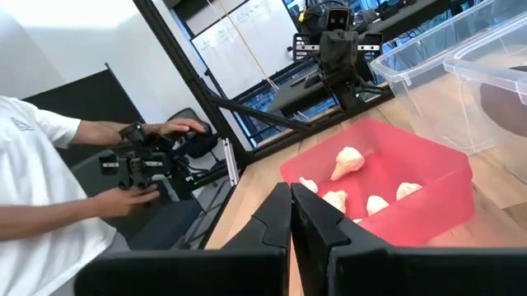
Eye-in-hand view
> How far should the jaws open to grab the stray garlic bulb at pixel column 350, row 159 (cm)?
Something like 3.4 cm.
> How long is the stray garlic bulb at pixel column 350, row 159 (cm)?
I'd guess 7.0 cm.
